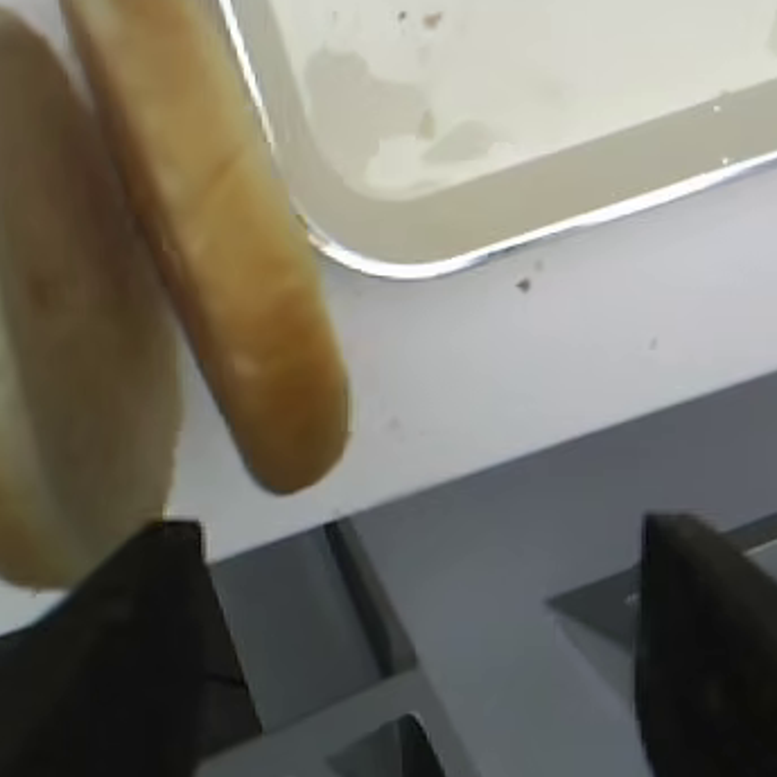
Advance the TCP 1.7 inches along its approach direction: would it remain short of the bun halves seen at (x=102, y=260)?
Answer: Yes
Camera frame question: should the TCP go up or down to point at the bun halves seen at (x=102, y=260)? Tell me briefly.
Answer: In the picture, up.
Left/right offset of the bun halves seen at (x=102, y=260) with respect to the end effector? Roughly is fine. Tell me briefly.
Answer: Roughly 2 inches to the left.
